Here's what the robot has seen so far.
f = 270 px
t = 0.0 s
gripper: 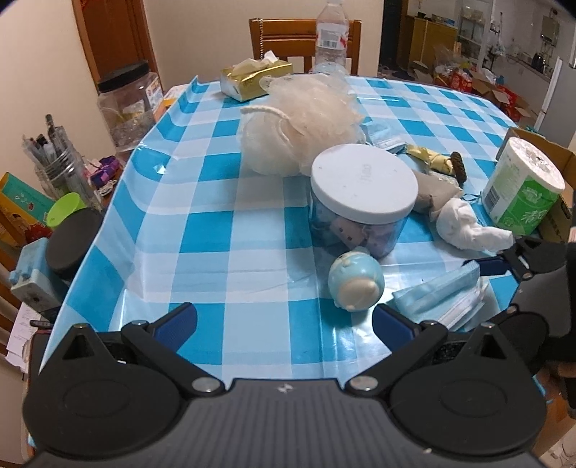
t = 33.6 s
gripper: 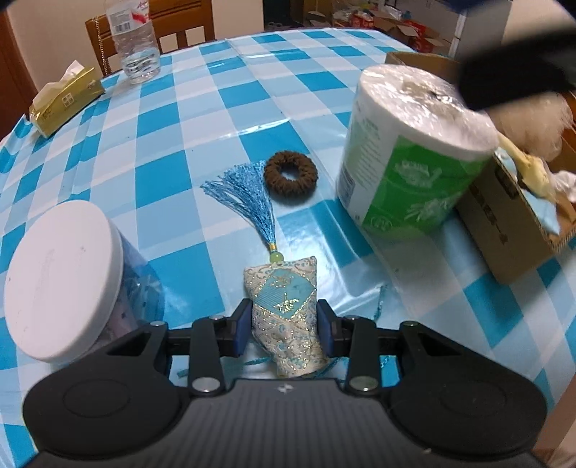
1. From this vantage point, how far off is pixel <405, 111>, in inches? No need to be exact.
5
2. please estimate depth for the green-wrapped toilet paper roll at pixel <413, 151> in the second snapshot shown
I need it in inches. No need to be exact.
5
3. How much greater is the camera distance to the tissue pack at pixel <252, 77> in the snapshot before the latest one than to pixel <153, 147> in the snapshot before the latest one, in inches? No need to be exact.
4
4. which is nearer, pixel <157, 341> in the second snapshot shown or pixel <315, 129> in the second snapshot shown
pixel <157, 341> in the second snapshot shown
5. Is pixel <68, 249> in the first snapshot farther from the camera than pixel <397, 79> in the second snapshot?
Yes
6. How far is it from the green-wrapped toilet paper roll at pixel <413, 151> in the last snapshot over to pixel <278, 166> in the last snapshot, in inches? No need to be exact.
5
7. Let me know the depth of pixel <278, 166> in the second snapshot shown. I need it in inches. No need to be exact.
9
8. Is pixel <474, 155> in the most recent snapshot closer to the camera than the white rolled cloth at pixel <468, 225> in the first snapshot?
Yes
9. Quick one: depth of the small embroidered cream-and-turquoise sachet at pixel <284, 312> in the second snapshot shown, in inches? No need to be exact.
5
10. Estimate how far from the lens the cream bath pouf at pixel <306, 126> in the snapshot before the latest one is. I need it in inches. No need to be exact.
10
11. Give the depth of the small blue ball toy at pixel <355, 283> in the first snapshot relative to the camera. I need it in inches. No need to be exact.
8
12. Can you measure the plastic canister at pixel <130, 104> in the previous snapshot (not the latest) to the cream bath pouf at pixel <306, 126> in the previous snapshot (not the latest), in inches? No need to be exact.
12
